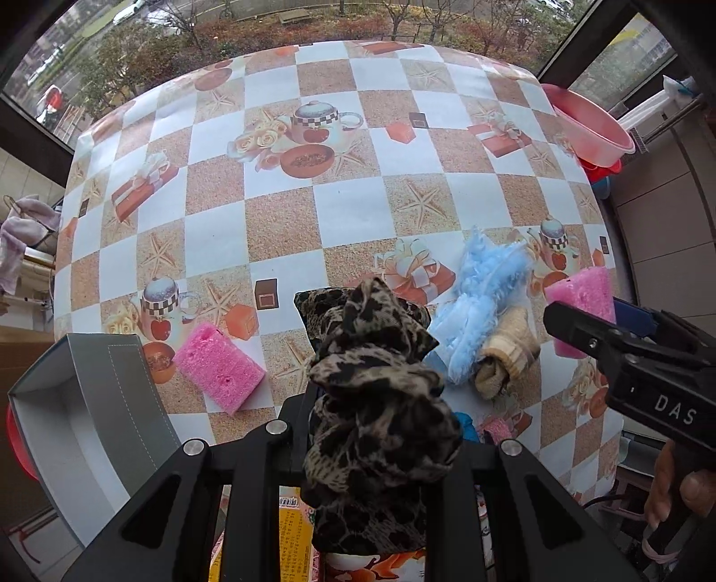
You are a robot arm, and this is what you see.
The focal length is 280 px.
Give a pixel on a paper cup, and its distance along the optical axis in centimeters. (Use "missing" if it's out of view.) missing
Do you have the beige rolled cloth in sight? yes
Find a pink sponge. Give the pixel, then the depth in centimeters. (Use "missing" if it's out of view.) 219,367, 19.6 centimeters
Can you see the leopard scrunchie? yes
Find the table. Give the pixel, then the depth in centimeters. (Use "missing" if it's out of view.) 278,211, 23.0 centimeters
